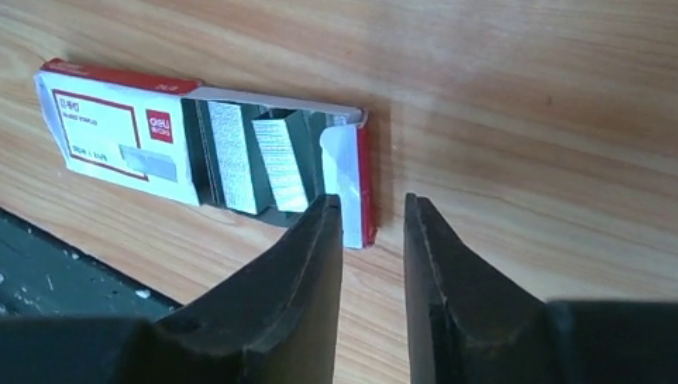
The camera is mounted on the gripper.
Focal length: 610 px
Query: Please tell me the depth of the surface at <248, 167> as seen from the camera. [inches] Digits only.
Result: 7.1
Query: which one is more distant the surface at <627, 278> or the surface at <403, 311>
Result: surface at <403, 311>
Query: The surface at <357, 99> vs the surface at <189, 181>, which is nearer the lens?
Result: surface at <357, 99>
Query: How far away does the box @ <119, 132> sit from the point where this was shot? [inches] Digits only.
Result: 7.9
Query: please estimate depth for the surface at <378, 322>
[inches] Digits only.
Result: 7.6
